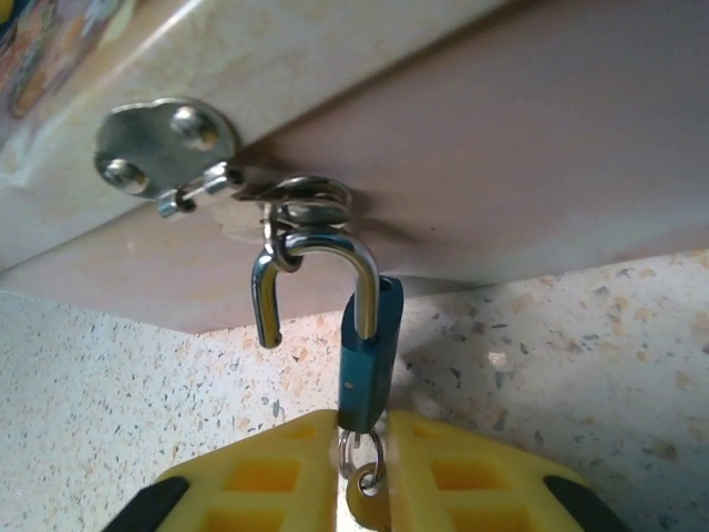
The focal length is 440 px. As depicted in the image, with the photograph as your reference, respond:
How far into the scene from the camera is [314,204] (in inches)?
2.52

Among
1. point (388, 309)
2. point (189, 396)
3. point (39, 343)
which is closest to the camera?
point (388, 309)

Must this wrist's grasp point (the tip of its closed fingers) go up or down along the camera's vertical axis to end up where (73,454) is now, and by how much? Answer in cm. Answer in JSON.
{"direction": "down", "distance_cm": 5.2}

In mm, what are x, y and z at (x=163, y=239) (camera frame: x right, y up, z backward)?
(-39, 6, -87)

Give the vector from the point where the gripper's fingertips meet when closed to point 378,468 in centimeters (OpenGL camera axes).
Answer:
(0.4, -1.3, -1.0)

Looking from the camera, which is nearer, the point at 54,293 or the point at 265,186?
the point at 265,186

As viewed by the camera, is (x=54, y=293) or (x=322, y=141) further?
(x=54, y=293)

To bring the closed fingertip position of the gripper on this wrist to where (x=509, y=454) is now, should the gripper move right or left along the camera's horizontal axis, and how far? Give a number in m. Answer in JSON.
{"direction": "right", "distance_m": 0.023}

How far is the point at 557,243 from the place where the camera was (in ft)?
0.269

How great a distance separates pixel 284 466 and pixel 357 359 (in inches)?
0.88

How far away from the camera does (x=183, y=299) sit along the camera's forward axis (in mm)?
125

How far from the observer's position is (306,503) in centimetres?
5.8

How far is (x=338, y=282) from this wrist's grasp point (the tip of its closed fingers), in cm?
3.4

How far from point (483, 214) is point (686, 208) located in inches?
1.26

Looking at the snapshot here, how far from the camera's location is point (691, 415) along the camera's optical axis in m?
0.073

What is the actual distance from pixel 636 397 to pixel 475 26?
0.235 feet

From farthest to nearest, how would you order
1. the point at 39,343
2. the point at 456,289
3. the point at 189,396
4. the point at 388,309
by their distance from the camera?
the point at 39,343 → the point at 189,396 → the point at 456,289 → the point at 388,309

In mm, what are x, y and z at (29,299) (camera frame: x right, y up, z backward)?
(-243, -22, -319)

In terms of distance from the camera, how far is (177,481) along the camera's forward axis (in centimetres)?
6.3

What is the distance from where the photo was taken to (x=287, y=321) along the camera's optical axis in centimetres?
14.2

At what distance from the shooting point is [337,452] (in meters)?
0.085

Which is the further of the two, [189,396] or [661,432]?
[189,396]

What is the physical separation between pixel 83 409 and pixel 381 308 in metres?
0.196

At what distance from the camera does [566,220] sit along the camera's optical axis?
7.4cm

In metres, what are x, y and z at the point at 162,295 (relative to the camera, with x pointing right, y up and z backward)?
(-0.055, -0.007, -0.122)

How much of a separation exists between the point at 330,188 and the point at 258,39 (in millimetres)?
26

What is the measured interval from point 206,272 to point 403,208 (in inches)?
2.11
